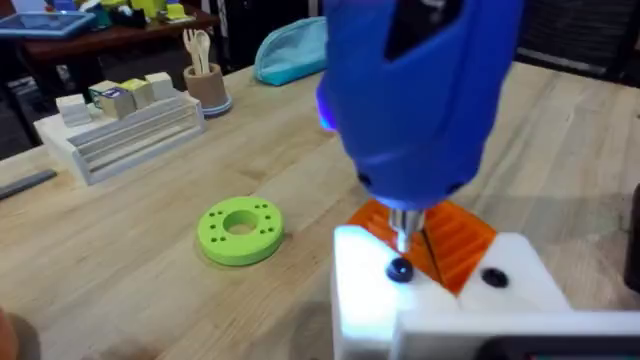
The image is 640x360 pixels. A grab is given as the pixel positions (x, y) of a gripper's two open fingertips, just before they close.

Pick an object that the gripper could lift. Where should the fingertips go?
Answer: [[241, 231], [278, 268]]

